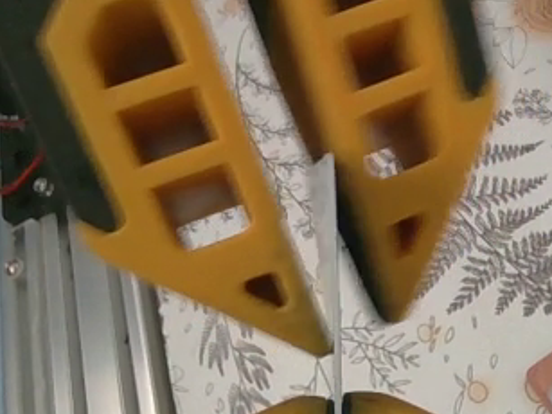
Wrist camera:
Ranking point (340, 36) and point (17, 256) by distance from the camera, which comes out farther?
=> Point (17, 256)
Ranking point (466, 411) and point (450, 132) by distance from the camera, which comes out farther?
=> Point (466, 411)
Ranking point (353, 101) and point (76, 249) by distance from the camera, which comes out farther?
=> Point (76, 249)
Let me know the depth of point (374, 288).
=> Approx. 11 cm
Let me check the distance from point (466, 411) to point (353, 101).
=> Approx. 23 cm
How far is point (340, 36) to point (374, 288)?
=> Approx. 4 cm
